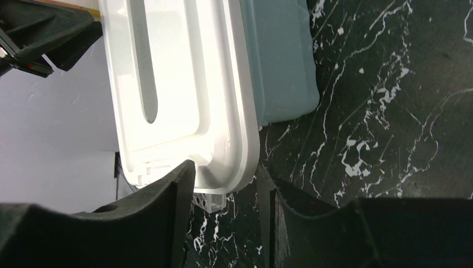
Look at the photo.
Check: the white lid lies to the left of the end effector?
a) No
b) Yes
b)
Project the fingertip-to-white lid vector onto the approach axis: how long is it?
a) 13.9 centimetres
b) 6.6 centimetres
b)
